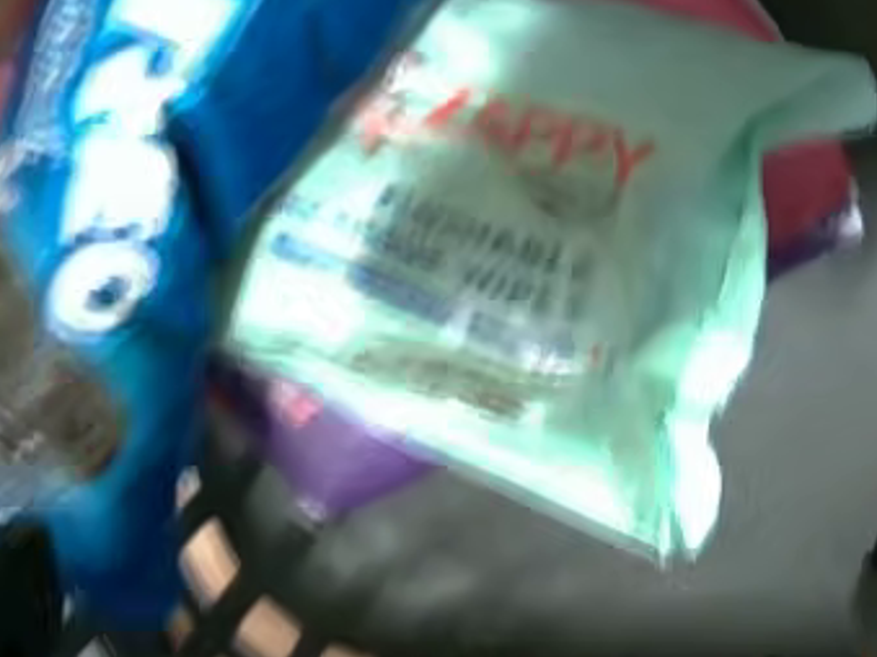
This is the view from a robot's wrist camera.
Question: Moving sideways at a steady speed, the blue cookie pack at <138, 192> would exit the picture quickest by heading which way, right or left?
Answer: left

Question: If each half of the frame held a separate inventory, which half's inventory, right or left, would contain the blue cookie pack at <138, 192>?
Answer: left

